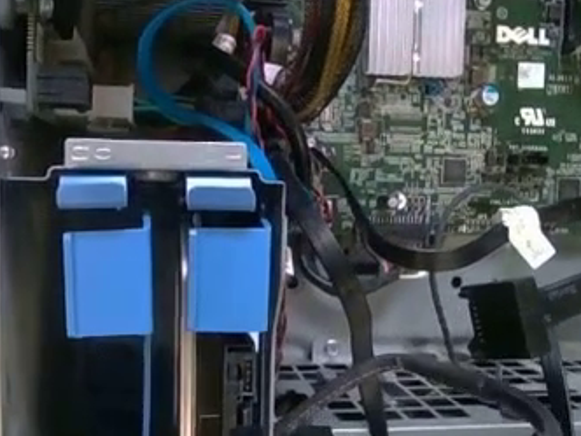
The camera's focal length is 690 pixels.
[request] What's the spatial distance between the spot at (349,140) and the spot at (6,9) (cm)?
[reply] 18.3
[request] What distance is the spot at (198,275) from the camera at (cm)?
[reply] 17.0
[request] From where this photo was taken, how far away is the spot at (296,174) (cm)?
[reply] 23.5
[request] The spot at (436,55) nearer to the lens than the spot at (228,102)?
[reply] No
